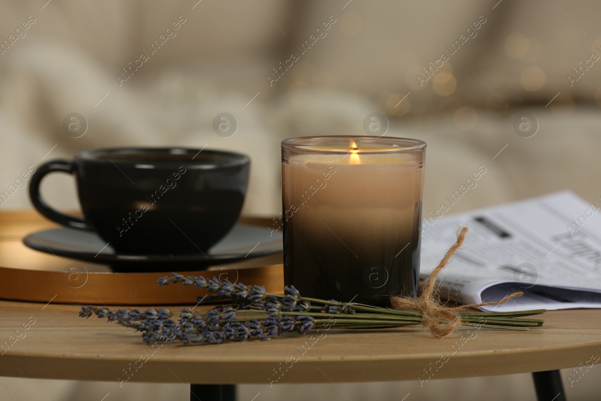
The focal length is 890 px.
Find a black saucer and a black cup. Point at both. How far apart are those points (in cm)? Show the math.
Black saucer: at (120, 262), depth ≈ 51.6 cm
Black cup: at (152, 196), depth ≈ 51.5 cm
Offset in the image plane ≈ 4.3 cm
Depth offset = 51.6 - 51.5 = 0.1 cm
Total distance = sqrt(offset in the image plane^2 + depth offset^2) = sqrt(4.3^2 + 0.1^2) = 4.3 cm
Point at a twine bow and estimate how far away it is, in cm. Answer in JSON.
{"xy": [433, 301], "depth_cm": 45.4}
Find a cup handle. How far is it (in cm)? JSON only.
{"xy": [43, 203], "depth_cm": 57.3}
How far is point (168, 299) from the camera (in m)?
0.48
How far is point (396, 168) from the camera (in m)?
0.45
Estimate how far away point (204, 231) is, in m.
0.53
